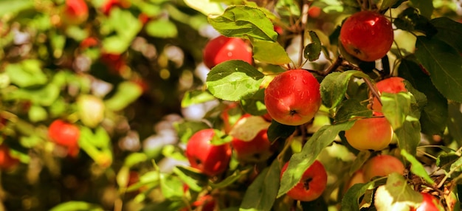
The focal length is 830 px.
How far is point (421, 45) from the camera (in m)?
0.805
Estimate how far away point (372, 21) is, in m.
0.768
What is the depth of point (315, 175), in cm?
78.7
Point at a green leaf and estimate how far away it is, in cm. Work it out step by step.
Location: (309, 154)
Edge pixels: (277, 196), (352, 121)
Span in pixels = sqrt((352 - 277)^2 + (196 - 121)^2) = 106 px
True span: about 8.6 cm
Distance from the camera = focal length * true span / span in pixels = 830 * 8.6 / 106 = 67.3 cm
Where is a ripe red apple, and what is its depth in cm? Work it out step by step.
Location: (293, 97)
Edge pixels: (272, 118), (314, 76)
Span in pixels = sqrt((314 - 272)^2 + (118 - 76)^2) = 59 px
True span: about 5.1 cm
Distance from the camera = focal length * true span / span in pixels = 830 * 5.1 / 59 = 71.7 cm
